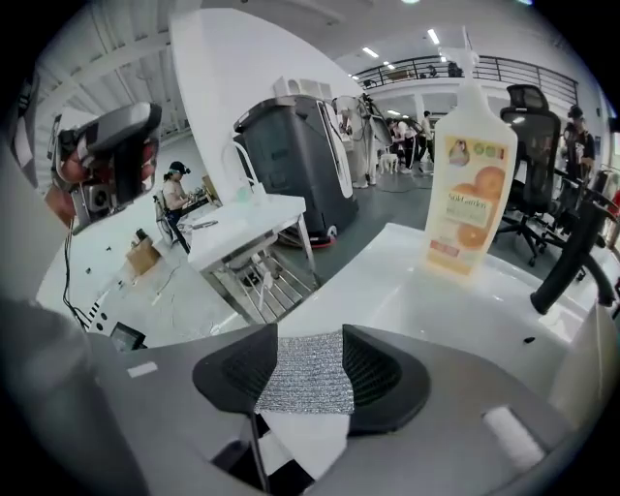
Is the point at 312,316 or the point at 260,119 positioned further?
the point at 260,119

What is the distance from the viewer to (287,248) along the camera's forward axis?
1255 millimetres

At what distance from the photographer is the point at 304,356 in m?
0.159

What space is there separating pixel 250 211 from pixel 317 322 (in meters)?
0.690

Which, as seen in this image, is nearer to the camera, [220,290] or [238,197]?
[220,290]

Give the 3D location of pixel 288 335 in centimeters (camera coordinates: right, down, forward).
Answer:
(-3.0, 11.6, 18.4)

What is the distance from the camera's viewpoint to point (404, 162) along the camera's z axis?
2.717 m

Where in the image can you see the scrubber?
(305, 378)

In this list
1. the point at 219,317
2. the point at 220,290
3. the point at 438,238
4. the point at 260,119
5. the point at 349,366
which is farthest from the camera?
the point at 219,317

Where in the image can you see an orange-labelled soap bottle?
(470,194)

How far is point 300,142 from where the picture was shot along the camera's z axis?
750 mm

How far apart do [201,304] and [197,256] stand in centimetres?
142.4

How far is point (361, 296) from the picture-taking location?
20.9cm

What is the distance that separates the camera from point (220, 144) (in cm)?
81.9

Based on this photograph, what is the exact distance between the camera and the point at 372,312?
0.617 ft

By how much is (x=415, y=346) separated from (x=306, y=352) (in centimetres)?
14.1

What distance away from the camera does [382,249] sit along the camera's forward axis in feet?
0.900

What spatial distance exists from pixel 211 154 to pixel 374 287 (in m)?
1.250

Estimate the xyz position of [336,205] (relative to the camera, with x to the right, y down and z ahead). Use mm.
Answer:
(208, -354, 1098)
